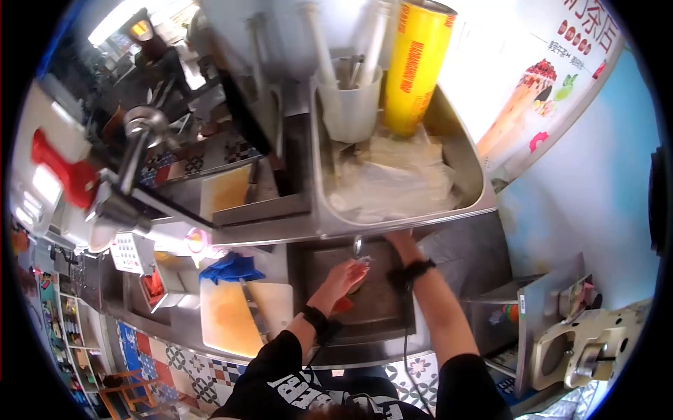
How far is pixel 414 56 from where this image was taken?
0.243 metres

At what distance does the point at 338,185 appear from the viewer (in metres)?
0.375

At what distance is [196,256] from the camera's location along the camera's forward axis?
608 mm

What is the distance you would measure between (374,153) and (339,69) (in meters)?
0.173

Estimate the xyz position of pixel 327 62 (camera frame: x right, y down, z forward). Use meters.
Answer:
(-0.021, -0.234, 0.306)

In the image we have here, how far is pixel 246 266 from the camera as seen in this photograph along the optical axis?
696 millimetres

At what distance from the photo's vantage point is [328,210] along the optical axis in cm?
26.4

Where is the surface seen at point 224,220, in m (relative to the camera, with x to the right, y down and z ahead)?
(-0.228, 0.036, 0.382)

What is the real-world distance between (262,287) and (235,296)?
0.106 meters

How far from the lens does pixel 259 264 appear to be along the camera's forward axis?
27.52 inches

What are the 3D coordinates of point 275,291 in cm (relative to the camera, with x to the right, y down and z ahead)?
(-20.9, 29.7, 64.6)

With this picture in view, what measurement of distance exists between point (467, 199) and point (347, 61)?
31.6 cm

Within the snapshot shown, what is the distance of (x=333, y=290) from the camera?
48.0 cm

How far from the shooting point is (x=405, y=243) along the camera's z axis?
0.453 meters

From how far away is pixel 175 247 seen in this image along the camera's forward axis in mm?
596
